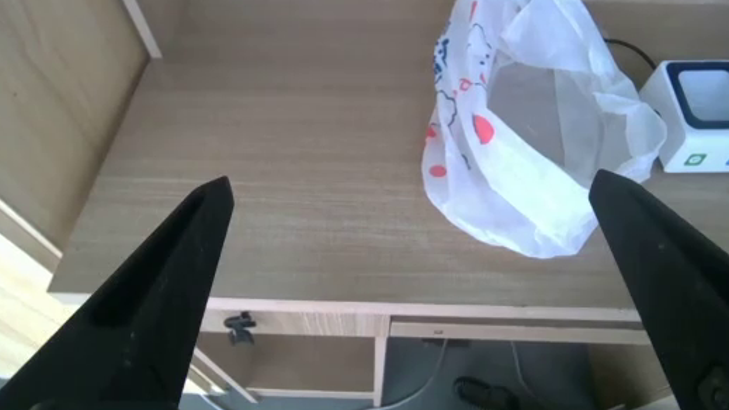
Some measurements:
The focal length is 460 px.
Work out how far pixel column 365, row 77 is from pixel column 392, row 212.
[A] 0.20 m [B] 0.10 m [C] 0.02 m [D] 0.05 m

[A] 0.20 m

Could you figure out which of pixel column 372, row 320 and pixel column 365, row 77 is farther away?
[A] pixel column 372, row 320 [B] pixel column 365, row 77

[B] pixel column 365, row 77

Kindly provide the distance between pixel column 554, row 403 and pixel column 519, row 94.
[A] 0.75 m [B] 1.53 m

[A] 0.75 m

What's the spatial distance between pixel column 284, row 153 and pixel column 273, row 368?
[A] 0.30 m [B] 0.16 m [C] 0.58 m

[C] 0.58 m

